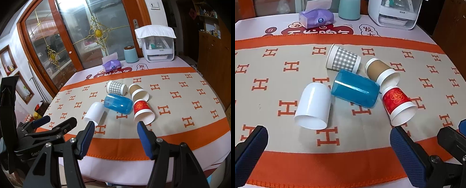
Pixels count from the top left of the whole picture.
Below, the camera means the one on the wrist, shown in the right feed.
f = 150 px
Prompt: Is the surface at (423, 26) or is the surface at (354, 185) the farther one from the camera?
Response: the surface at (423, 26)

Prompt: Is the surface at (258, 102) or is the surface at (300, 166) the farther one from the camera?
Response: the surface at (258, 102)

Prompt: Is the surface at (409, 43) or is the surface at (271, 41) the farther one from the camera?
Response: the surface at (409, 43)

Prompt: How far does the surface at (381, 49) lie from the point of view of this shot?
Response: 0.530 meters

